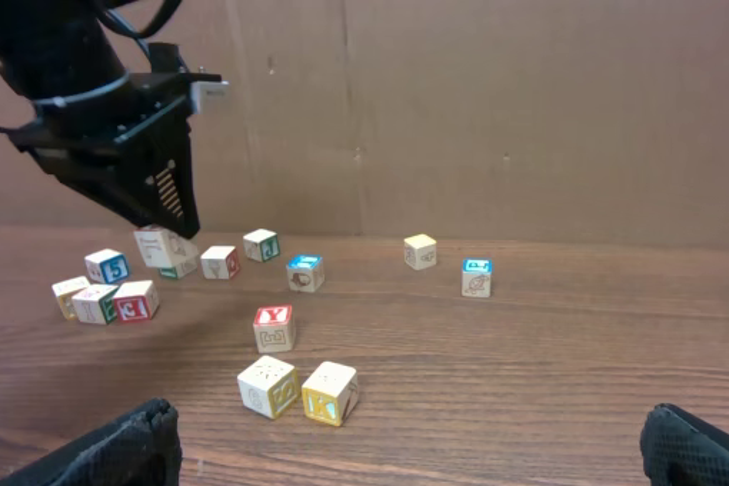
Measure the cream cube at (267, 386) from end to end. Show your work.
True size ≈ 4.3 cm
Edges: (248, 406), (290, 365)
Size in pixels = √((290 - 248)² + (406 - 365)²) = 59 px
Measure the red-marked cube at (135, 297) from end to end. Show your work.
True size ≈ 4.0 cm
Edges: (134, 281), (138, 321)
Size in pixels = √((138 - 134)² + (321 - 281)²) = 40 px
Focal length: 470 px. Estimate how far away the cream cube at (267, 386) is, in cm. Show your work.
Distance = focal length · true size / size in pixels = 470 · 4.3 / 59 = 34.3 cm
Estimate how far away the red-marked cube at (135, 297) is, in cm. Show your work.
Distance = focal length · true size / size in pixels = 470 · 4.0 / 40 = 47.0 cm
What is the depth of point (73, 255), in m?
0.619
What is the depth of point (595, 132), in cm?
55.5
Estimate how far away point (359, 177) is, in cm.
61.9
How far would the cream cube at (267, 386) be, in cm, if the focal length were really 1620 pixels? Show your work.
Distance = focal length · true size / size in pixels = 1620 · 4.3 / 59 = 118.1 cm
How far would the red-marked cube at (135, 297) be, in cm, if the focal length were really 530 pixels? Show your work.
Distance = focal length · true size / size in pixels = 530 · 4.0 / 40 = 53.0 cm
